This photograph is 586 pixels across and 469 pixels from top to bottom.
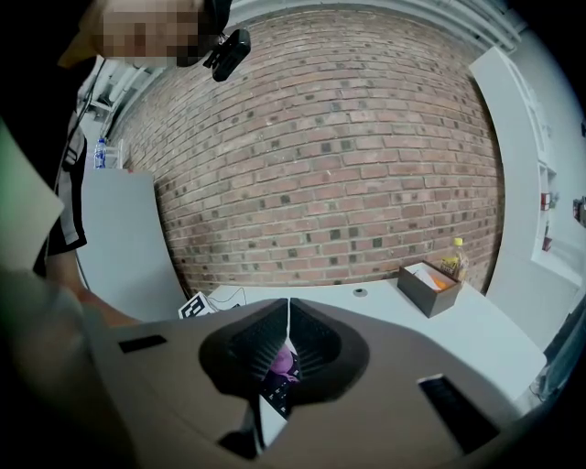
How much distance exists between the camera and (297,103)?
455 millimetres

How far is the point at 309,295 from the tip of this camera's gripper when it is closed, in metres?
0.500

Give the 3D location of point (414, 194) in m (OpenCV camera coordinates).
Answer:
(0.510, -0.152, 0.460)

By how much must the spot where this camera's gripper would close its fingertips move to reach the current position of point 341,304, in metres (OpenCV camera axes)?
(0.188, 0.219, 0.351)

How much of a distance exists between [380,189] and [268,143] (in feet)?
1.609

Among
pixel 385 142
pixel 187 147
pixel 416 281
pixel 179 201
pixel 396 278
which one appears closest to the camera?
pixel 416 281

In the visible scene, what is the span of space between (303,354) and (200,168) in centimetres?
80.1

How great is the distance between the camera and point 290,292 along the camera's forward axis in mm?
590

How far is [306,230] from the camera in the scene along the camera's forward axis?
57.2cm

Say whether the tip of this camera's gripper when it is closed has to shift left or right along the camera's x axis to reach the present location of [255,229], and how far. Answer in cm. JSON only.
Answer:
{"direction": "left", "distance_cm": 16.3}

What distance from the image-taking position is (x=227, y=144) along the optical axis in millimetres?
539

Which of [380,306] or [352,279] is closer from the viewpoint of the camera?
[380,306]

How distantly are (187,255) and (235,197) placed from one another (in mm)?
510

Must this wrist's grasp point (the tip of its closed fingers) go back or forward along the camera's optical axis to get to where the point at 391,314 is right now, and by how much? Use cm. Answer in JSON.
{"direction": "forward", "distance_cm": 24.2}

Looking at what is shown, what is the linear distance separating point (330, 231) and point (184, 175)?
2.644 ft

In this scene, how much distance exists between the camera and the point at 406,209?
1.574 ft

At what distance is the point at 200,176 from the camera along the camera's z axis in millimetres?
596

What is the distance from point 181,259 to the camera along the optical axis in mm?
742

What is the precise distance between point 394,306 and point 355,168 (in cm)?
52.5

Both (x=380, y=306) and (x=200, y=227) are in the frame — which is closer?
(x=380, y=306)

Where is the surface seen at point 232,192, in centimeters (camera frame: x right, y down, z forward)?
(-27.5, -17.3, 58.7)

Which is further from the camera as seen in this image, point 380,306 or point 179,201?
point 179,201

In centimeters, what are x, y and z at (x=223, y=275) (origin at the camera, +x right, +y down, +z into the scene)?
(-38.1, 24.6, 70.0)

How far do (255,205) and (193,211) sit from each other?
1.238ft

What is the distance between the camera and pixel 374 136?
1.441 ft

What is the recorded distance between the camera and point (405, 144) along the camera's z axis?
1.375 feet

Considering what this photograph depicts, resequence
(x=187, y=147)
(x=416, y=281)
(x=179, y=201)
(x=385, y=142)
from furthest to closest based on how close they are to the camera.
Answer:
(x=179, y=201)
(x=187, y=147)
(x=385, y=142)
(x=416, y=281)
